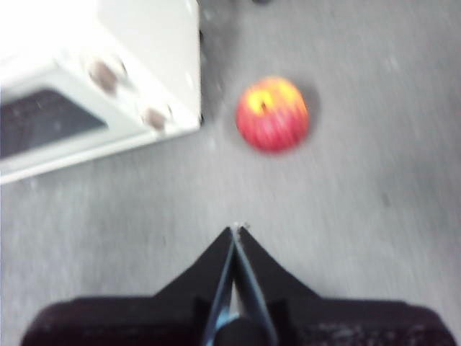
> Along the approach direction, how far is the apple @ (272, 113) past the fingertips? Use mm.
205 mm
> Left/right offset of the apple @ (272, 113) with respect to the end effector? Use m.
Right: 0.037 m
